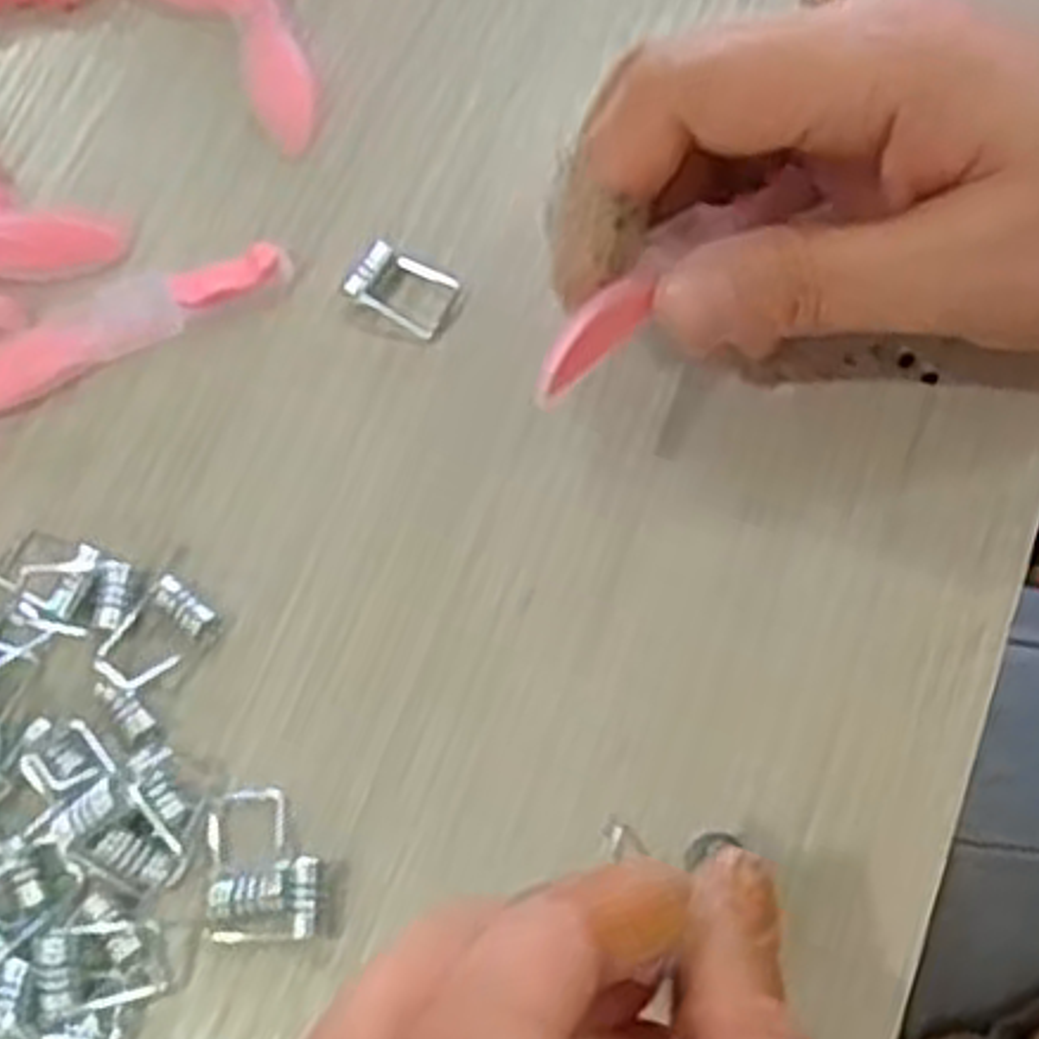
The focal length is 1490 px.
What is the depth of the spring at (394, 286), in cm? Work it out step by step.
Endpoints: (352, 266), (455, 319)
Real size ~ 2.4 cm
Size in pixels = sqrt((455 - 352)**2 + (319 - 266)**2) = 116 px
Distance = focal length * real size / size in pixels = 1490 * 2.4 / 116 = 30.8 cm
